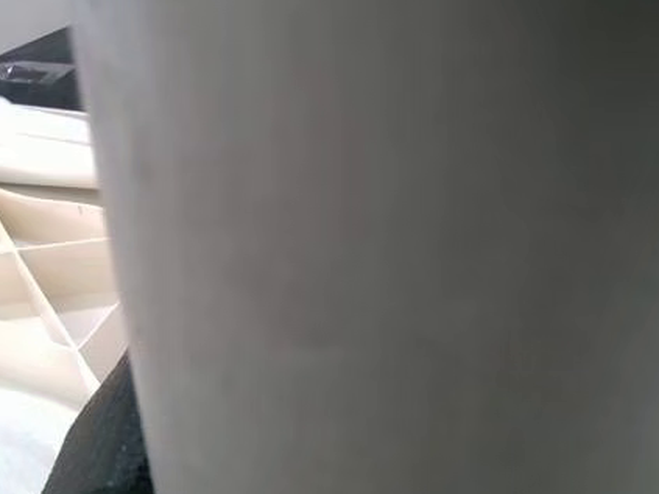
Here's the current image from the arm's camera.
**Question:** Please verify whether the lens is less than 77 mm from point (514, 318). Yes or no?
**Answer:** Yes.

**Question:** Please verify whether the lens is less than 100 mm from point (295, 200). Yes or no?
**Answer:** Yes.

**Question:** Please verify whether the lens is less than 100 mm from point (605, 120). Yes or no?
**Answer:** Yes.

**Question:** Please verify whether the lens is less than 130 mm from point (212, 451). Yes or no?
**Answer:** Yes.

**Question:** Please verify whether the lens is less than 70 mm from point (477, 342). Yes or no?
**Answer:** Yes.

**Question:** Please verify whether the lens is less than 30 mm from point (274, 349). Yes or no?
**Answer:** No.

**Question:** At what distance from the camera does point (391, 190) appear? No need to be exact.
**Answer:** 49 mm.

